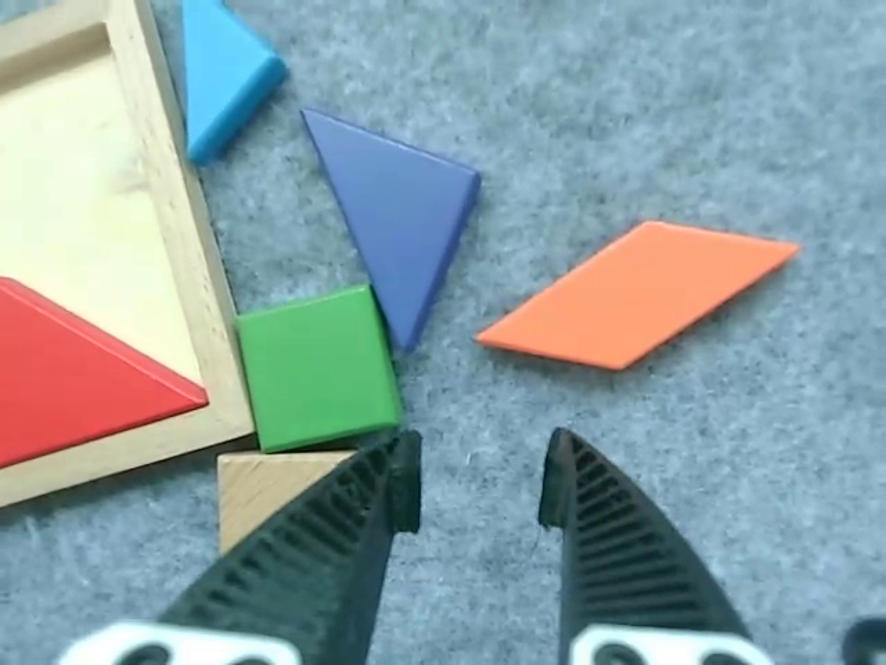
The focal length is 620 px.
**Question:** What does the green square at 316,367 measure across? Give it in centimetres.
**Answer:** Roughly 3.7cm.

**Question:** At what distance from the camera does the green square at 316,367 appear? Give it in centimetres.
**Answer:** Roughly 15.6cm.

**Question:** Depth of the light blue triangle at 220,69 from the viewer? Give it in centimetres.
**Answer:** Roughly 16.0cm.

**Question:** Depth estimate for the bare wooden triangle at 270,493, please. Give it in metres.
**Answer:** Roughly 0.157m.

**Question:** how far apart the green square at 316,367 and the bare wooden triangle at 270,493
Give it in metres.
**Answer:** Roughly 0.034m.

